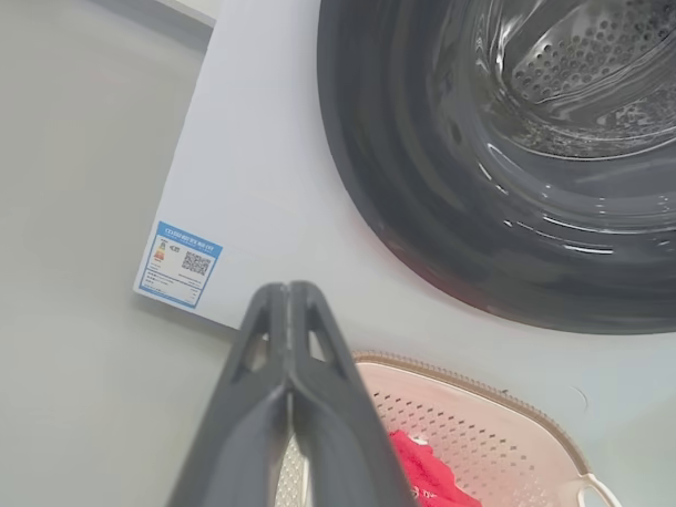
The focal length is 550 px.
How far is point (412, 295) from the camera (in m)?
0.547
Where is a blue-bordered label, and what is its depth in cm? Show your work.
Pixel: (182, 260)
Edges: (149, 255), (207, 278)
Span in the image = √((207 - 149)² + (278 - 255)²) = 62 px
Real span ≈ 6.5 cm
Distance = focal length × real span / span in the image = 550 × 6.5 / 62 = 57.7 cm
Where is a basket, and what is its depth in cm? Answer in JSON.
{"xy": [512, 457], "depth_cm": 56.7}
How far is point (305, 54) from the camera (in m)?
0.407
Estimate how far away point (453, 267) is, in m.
0.457
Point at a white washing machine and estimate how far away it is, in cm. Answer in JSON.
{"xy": [595, 105], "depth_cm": 42.3}
